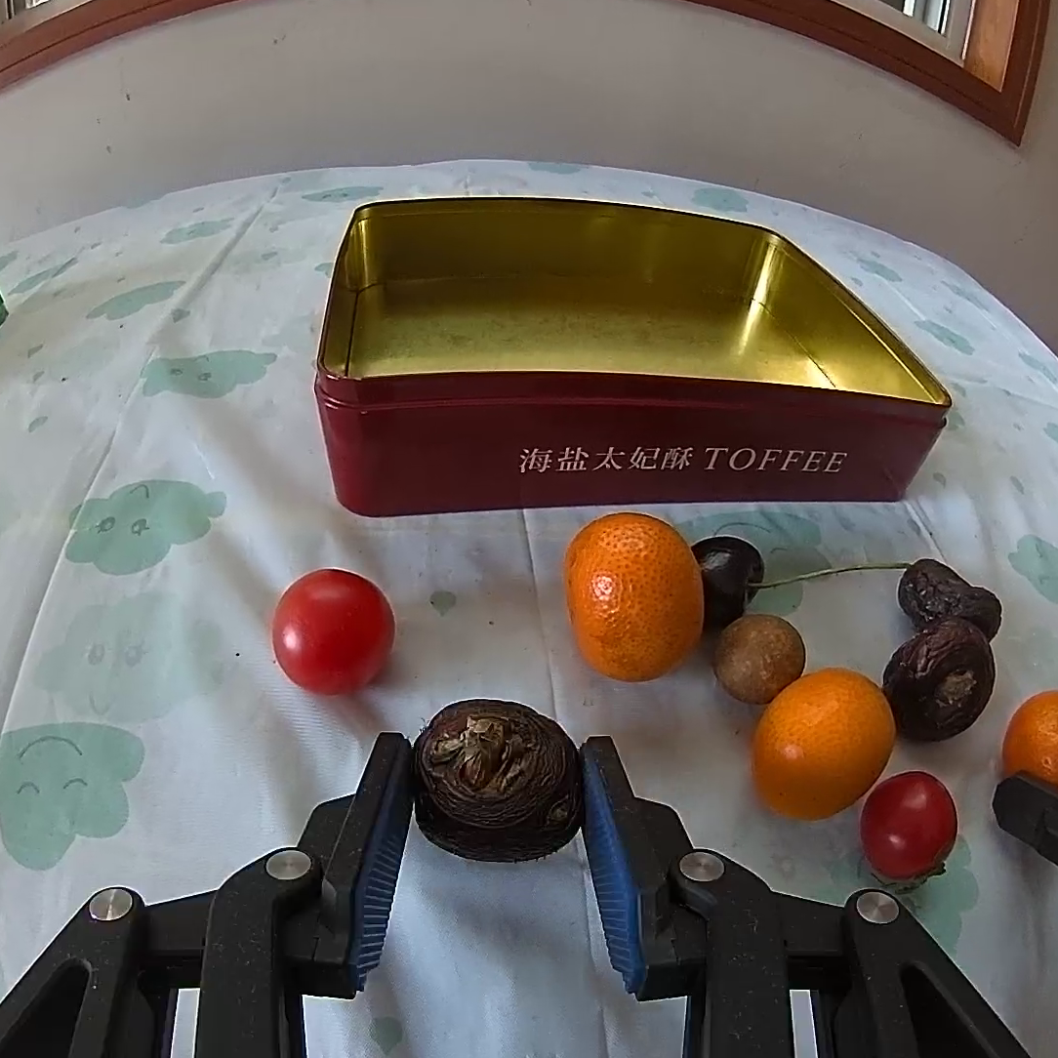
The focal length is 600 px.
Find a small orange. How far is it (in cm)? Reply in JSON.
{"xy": [632, 580], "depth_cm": 13.4}
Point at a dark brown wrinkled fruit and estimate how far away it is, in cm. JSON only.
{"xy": [497, 769], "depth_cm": 10.7}
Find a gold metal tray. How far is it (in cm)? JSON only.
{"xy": [437, 284], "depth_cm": 28.7}
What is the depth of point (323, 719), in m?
0.15
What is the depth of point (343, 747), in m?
0.14
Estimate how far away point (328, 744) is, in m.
0.14
